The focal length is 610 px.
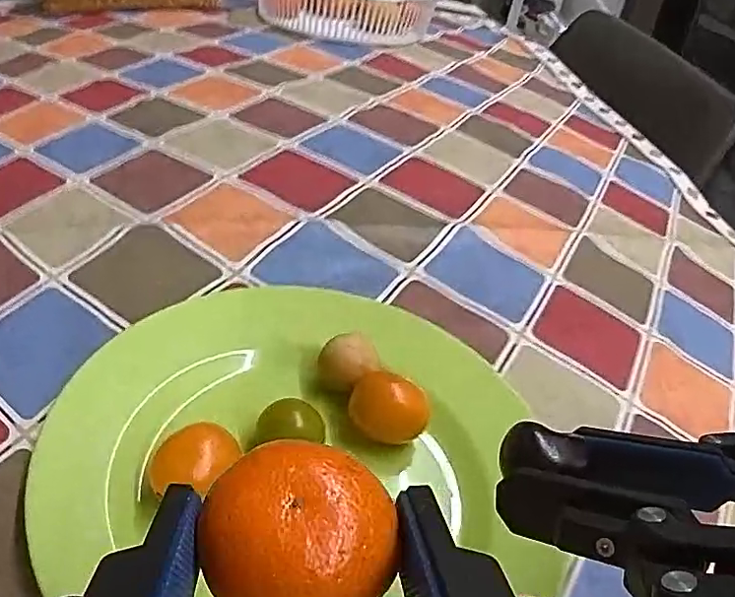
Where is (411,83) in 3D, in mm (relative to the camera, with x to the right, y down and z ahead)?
(52, -238, 642)

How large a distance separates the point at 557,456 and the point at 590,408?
0.17 metres

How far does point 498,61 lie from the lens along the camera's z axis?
31.06 inches

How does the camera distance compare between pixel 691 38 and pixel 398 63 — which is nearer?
pixel 398 63

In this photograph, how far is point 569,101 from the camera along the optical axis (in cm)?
72.6

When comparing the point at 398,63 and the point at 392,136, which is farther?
the point at 398,63

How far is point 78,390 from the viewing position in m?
0.23

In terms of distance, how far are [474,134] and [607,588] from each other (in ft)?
1.43

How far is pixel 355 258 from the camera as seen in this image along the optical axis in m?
0.37

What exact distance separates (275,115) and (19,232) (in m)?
0.25

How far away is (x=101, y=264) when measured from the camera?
1.070 ft

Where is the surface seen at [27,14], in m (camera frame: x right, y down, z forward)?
(-0.474, -0.425, 0.706)

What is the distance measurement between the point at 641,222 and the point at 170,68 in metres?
0.48

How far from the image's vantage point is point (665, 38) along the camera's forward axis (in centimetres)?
165.8

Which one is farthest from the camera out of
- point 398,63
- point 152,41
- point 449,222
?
point 398,63

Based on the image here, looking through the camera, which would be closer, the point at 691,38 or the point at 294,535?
the point at 294,535

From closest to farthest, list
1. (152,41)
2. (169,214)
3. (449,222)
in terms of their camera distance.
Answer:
1. (169,214)
2. (449,222)
3. (152,41)

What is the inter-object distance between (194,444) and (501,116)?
1.707ft

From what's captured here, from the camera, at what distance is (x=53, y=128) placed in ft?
1.45

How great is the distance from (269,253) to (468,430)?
162 mm

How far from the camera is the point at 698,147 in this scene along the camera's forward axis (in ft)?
2.02

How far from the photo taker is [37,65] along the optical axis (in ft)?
1.80

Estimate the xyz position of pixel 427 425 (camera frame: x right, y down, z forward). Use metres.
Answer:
(0.028, 0.058, 0.276)
